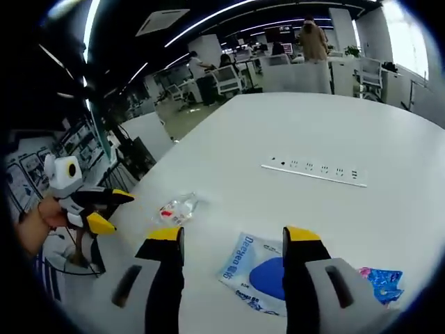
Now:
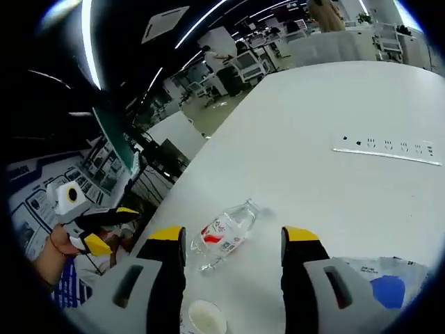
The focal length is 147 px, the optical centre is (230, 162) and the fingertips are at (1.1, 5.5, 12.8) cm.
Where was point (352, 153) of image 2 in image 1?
[274, 170]
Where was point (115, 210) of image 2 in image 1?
[110, 191]
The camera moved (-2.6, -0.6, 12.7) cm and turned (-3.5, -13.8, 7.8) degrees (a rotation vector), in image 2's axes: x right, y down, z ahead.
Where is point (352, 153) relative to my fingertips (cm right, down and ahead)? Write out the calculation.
Same point in image 1: (274, 170)
Lens distortion: too large to triangulate
Estimated depth ≈ 20.2 cm
Right of the camera ≈ 22.6 cm
Down from the camera ≈ -1.6 cm
From the fingertips = (right, down, depth) - fingertips = (22.6, -1.6, 20.2) - (1.1, 5.5, 12.8) = (21.5, -7.1, 7.4) cm
Would closing now pinch that exact spot? no
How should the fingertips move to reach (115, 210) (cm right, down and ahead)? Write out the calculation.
Same point in image 1: (110, 191)
Lens distortion: too large to triangulate
Estimated depth ≈ 19.5 cm
Right of the camera ≈ -21.0 cm
Down from the camera ≈ 8.8 cm
From the fingertips = (right, down, depth) - fingertips = (-21.0, 8.8, 19.5) - (1.1, 5.5, 12.8) = (-22.1, 3.3, 6.7) cm
Would closing now pinch that exact spot? no
